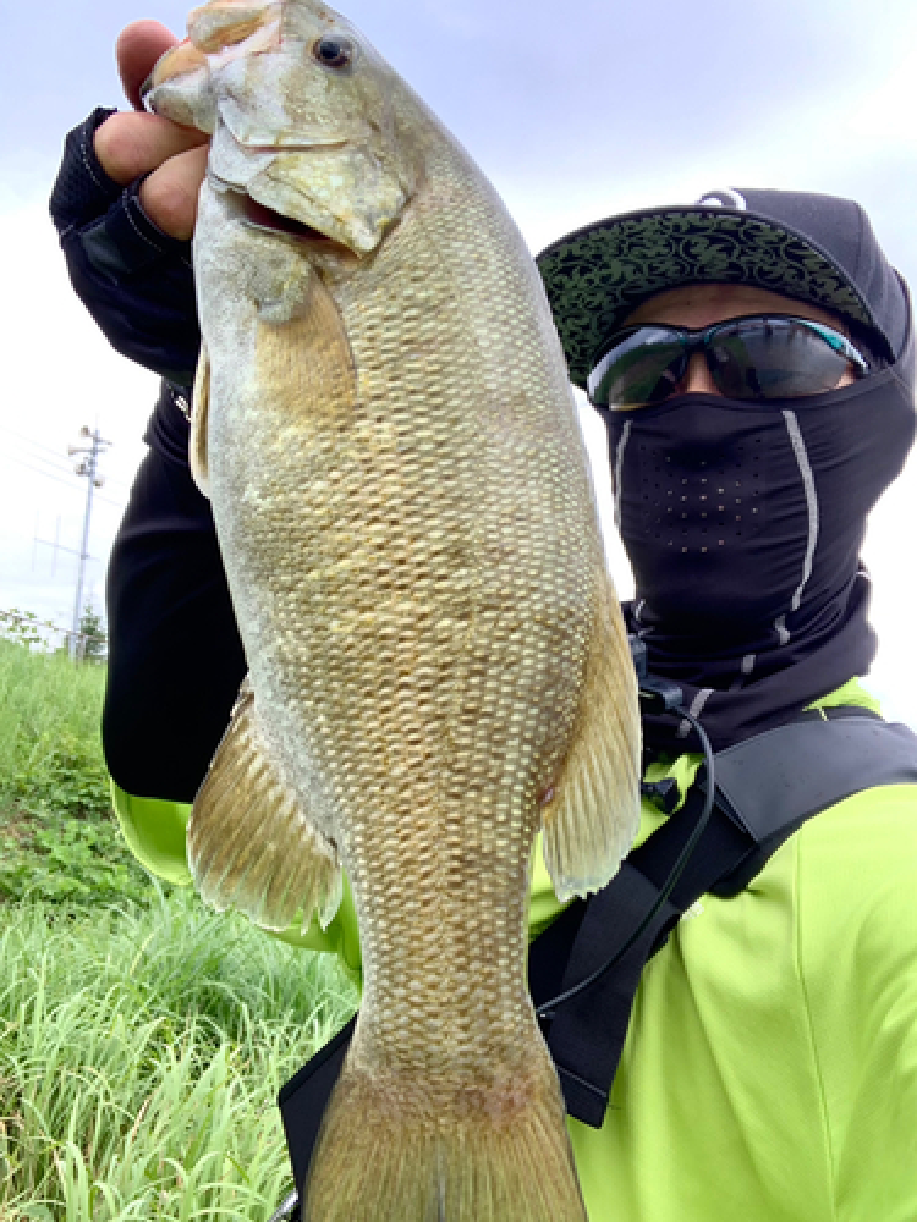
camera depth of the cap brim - 23 inches
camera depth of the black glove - 19 inches
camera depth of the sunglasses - 22 inches
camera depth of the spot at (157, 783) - 22 inches
